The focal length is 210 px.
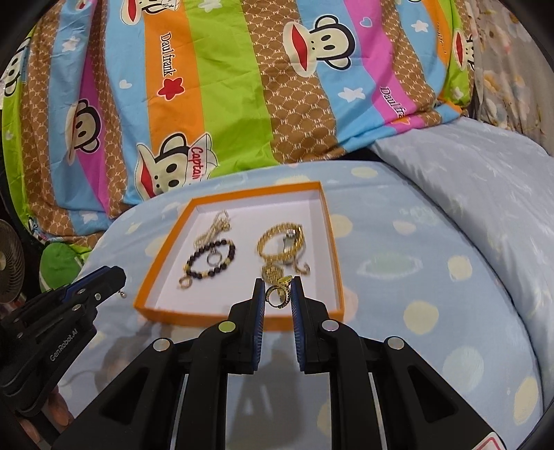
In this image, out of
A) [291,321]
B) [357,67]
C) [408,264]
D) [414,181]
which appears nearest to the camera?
[291,321]

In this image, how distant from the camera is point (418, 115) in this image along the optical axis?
1.380 ft

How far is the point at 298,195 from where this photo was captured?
1.040 feet

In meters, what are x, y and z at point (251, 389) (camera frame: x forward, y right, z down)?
(0.137, -0.022, 0.125)

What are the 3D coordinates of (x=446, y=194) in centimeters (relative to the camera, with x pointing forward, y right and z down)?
(23.1, 23.7, -5.5)

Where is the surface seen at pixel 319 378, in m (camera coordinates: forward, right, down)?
(0.136, 0.032, 0.113)

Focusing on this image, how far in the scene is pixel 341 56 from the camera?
392 millimetres

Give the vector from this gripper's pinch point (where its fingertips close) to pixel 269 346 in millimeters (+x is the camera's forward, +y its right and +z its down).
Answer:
(36, -8, 60)

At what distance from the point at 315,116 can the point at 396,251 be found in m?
0.35

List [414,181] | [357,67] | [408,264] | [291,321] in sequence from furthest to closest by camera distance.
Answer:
[357,67] → [414,181] → [408,264] → [291,321]

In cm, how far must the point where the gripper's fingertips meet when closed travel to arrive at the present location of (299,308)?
4.1

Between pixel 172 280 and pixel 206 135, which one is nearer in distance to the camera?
pixel 172 280

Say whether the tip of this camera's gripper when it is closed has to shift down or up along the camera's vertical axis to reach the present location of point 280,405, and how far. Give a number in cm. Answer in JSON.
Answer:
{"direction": "down", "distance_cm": 9.4}

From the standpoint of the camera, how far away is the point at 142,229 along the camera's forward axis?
1.104 feet

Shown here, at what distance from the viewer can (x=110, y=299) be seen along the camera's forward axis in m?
0.23

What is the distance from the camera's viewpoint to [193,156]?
0.44 meters

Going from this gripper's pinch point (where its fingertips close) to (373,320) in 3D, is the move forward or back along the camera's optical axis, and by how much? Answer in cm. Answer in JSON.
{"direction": "forward", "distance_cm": 3.5}

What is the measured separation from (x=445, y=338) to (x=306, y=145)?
412 mm

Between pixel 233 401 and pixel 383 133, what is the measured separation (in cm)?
51.8

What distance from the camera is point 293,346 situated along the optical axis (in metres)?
0.16

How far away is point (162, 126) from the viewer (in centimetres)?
39.9

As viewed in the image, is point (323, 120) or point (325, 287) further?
point (323, 120)

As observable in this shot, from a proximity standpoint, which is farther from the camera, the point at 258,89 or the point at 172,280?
the point at 258,89

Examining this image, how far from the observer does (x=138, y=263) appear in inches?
10.89

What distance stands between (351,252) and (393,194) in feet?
0.49

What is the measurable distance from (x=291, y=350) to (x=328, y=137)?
39.7cm

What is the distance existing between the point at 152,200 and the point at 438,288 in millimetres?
532
